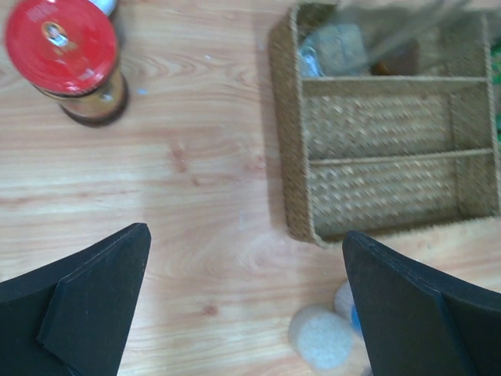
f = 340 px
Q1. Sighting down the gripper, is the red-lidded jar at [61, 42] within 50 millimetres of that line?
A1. No

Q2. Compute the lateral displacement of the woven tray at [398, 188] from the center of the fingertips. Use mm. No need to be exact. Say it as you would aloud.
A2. One hundred ninety-two millimetres right

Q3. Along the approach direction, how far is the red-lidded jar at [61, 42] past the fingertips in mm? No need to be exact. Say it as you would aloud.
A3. One hundred twenty-five millimetres

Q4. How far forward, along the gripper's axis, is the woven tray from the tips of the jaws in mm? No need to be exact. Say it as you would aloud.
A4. Two hundred three millimetres

